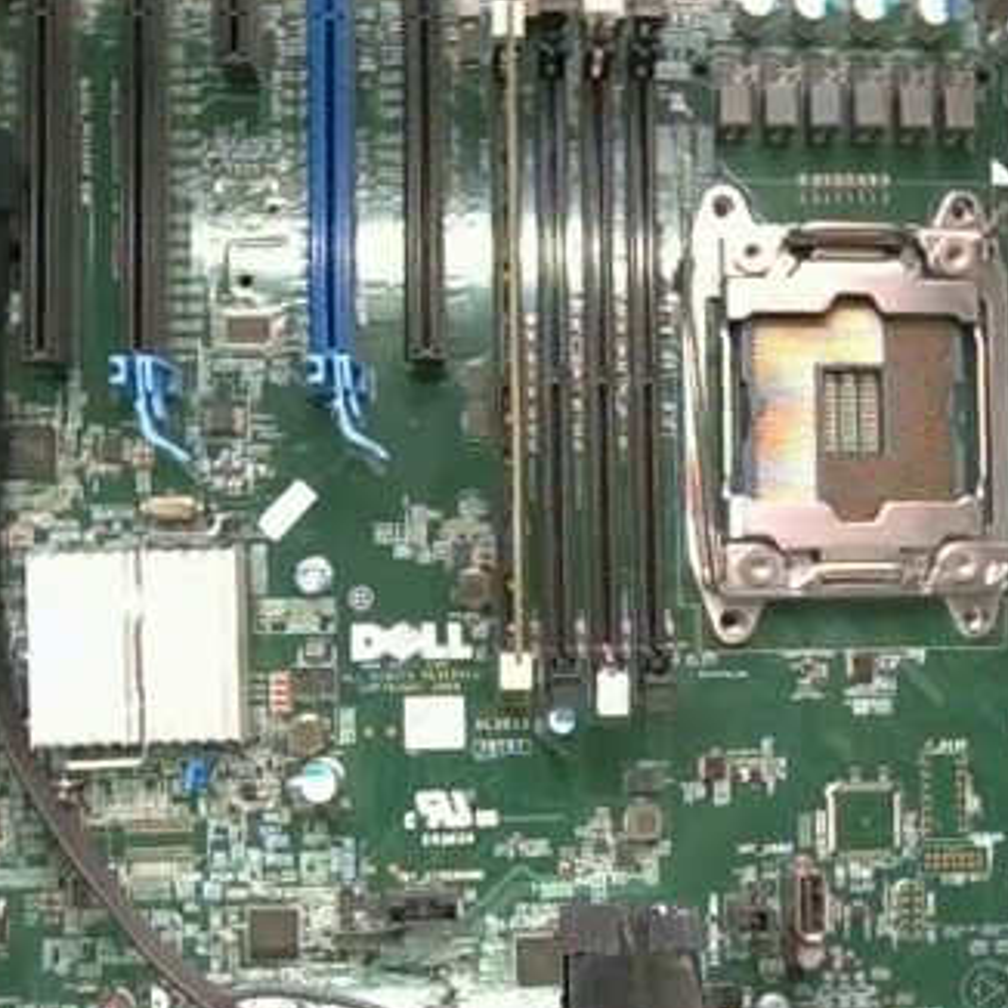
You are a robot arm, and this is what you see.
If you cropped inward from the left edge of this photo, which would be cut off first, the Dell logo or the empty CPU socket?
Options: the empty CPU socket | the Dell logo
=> the Dell logo
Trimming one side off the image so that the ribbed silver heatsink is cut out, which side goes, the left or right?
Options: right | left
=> left
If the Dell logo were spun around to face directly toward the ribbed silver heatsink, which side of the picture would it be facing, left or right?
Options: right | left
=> left
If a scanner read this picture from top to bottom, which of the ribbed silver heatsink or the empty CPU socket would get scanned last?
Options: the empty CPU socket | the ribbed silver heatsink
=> the ribbed silver heatsink
